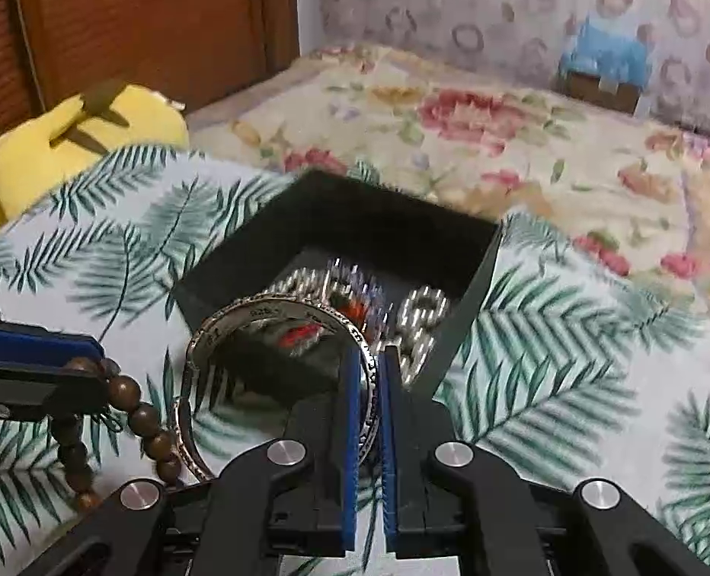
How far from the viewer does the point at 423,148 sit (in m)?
0.974

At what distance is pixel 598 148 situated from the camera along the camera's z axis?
98.4cm

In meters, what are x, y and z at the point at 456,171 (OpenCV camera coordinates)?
(0.203, -0.231, 0.900)

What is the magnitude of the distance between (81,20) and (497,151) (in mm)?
950

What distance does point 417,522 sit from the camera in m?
0.070

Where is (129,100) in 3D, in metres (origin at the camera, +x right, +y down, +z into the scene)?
(-0.384, -0.307, 0.678)

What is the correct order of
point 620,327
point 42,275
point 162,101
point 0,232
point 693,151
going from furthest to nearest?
point 693,151 → point 162,101 → point 0,232 → point 42,275 → point 620,327

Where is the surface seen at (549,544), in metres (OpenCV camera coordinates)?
(0.033, 0.045, 0.067)

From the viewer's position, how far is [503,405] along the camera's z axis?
0.232 m

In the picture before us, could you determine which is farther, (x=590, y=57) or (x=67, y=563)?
(x=590, y=57)

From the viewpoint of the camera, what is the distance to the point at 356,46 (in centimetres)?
133.5

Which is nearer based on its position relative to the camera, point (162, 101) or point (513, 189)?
point (162, 101)

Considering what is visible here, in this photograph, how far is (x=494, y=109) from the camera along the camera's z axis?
1.117 meters

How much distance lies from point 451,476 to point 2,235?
0.455 metres

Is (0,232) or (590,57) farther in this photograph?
(590,57)

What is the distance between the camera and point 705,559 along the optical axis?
0.498ft

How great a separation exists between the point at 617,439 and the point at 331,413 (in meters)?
0.188

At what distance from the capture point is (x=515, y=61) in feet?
5.892

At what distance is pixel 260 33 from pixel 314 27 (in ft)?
3.361

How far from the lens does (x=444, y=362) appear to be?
9.04 inches

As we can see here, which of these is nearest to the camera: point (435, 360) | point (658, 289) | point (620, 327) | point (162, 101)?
point (435, 360)

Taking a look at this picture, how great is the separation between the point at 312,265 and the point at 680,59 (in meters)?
1.950

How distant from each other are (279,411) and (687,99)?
205.2cm
